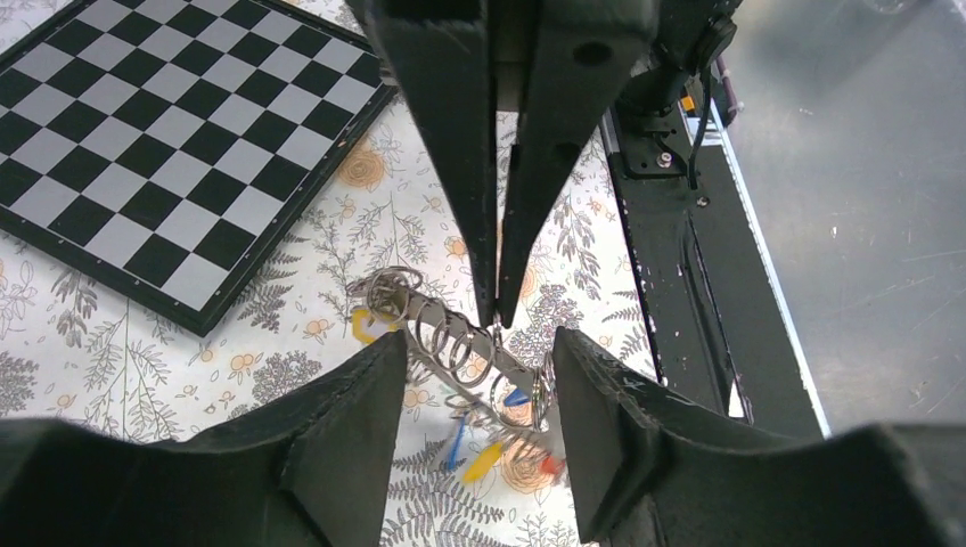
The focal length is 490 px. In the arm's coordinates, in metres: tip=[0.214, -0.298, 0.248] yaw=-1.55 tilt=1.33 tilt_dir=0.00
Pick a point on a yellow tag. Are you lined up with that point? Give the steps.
Yellow tag: pixel (488, 456)
Where the gripper would land if it went straight down: (457, 444)
Gap right in the image ≈ 0.022 m
Gap up in the image ≈ -0.009 m
Image right, in the arm's axes = (cos(yaw), sin(yaw)) = (cos(-1.55), sin(-1.55)) = (0.021, -1.000)
Image up, in the arm's axes = (-sin(yaw), cos(yaw)) = (1.000, 0.021)
Move = gap right · image right + gap up · image up = 0.022 · (0.021, -1.000) + (-0.009) · (1.000, 0.021) = (-0.009, -0.022) m
New position = tip + move = (0.214, -0.298) + (-0.009, -0.022) = (0.205, -0.320) m
Length of the move = √((-0.009)² + (-0.022)²) = 0.024 m
Lined up (within 0.02 m)? 0.024 ≥ 0.02, so no
